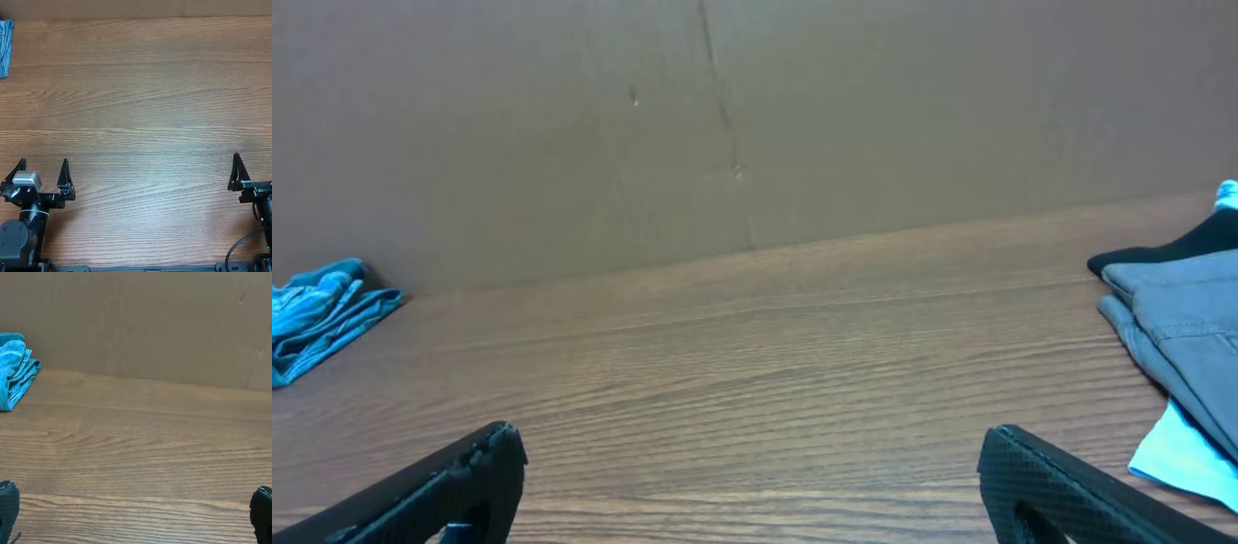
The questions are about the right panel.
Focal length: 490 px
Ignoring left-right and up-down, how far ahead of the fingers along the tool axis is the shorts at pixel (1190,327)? 8.2 inches
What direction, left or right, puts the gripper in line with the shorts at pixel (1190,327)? Right
